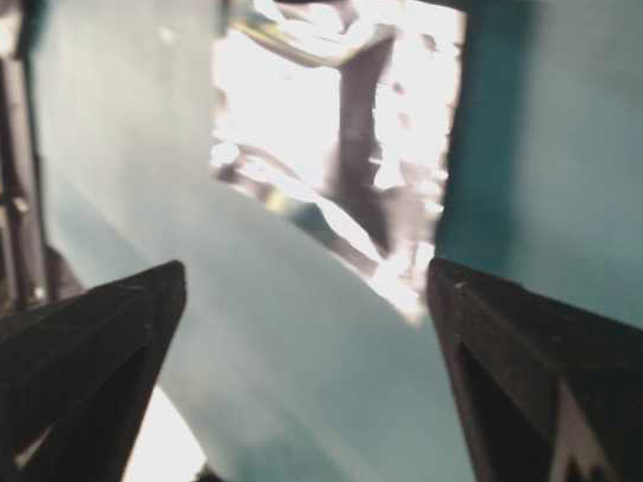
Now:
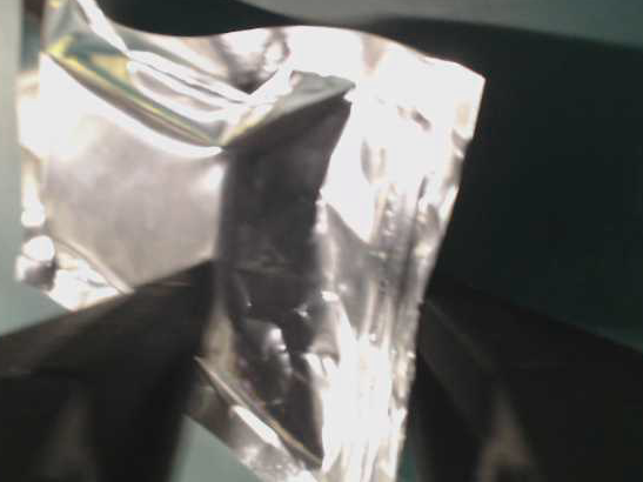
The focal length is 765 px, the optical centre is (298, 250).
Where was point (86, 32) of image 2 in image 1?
[255, 12]
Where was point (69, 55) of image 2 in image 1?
[247, 26]
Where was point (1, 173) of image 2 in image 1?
[200, 115]
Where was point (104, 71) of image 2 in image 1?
[267, 33]
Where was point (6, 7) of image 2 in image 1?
[206, 2]
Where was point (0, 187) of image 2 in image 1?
[199, 125]
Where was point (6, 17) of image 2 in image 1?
[206, 8]
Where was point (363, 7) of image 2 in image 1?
out of view
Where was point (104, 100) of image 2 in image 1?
[268, 50]
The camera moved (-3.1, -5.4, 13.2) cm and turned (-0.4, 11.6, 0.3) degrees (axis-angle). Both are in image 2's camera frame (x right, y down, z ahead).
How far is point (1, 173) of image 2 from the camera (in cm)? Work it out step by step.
In image 1: (200, 115)
Lens distortion: small
With the camera's turn undone = (200, 115) rotated by (0.4, -11.6, -0.3) degrees = (35, 104)
Disparity in y = 104 - 173 = -69 px
Pixels from centre = 104 - 250 = -146 px
Depth = (focal length × move down - pixels from centre × move ahead) / disparity = (765 × (-5.4) - (-146) × 13.2) / (-69) = (-4131 - (-1927.2)) / (-69) = -2203.8 / (-69) = 31.9 cm
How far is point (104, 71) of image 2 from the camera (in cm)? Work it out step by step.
In image 1: (267, 33)
Lens distortion: small
With the camera's turn undone = (267, 33) rotated by (0.4, -11.6, -0.3) degrees = (107, 21)
Disparity in y = 21 - 71 = -50 px
Pixels from centre = 21 - 250 = -229 px
Depth = (focal length × move down - pixels from centre × move ahead) / disparity = (765 × (-5.4) - (-229) × 13.2) / (-50) = (-4131 - (-3022.8)) / (-50) = -1108.2 / (-50) = 22.2 cm
